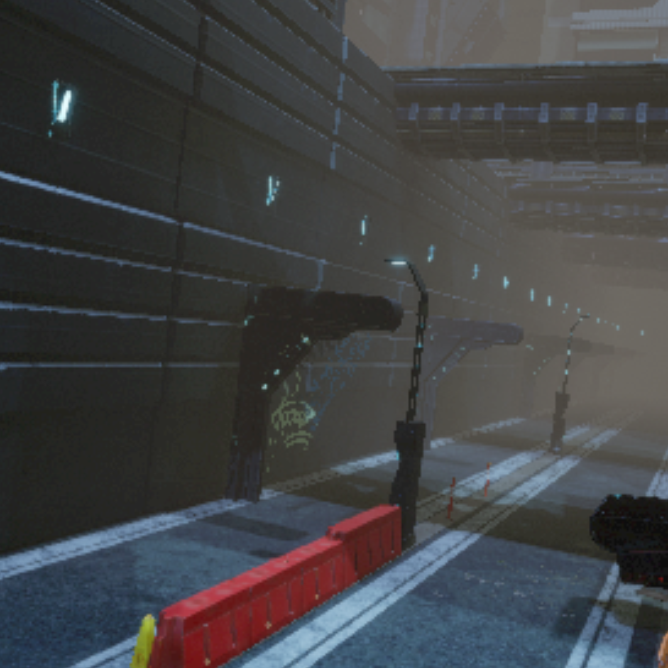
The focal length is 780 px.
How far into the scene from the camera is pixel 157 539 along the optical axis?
14425 mm

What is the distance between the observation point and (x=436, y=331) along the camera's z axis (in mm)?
28595

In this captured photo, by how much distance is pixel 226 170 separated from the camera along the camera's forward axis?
17.2 m

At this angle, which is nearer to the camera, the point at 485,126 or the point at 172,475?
the point at 172,475

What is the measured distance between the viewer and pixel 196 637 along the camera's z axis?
906 cm

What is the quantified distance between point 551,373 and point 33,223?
45.6 metres

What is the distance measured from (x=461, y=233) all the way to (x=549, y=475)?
36.1 ft

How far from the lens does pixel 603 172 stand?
116ft

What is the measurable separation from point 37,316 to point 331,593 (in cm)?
635

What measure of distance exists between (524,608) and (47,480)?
8253 millimetres

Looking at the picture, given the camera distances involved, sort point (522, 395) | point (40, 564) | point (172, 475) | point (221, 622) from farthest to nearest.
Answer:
point (522, 395)
point (172, 475)
point (40, 564)
point (221, 622)

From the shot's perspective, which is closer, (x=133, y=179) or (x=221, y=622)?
(x=221, y=622)

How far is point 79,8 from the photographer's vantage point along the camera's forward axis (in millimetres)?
12862

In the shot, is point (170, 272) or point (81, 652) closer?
point (81, 652)

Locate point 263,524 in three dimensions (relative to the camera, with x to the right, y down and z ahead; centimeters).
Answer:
(-141, 393, 1611)

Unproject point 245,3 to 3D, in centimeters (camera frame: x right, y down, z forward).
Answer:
(-180, -695, 1684)

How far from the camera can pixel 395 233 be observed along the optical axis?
26025mm

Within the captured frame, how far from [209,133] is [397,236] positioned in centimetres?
1086

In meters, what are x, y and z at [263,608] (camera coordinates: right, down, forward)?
(-0.91, 3.63, 10.34)

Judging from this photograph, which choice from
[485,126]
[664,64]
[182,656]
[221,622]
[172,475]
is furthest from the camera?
[485,126]

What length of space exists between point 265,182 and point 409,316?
33.7 ft

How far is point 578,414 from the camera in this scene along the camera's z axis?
51.4 meters

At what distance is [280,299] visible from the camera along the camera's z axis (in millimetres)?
17636
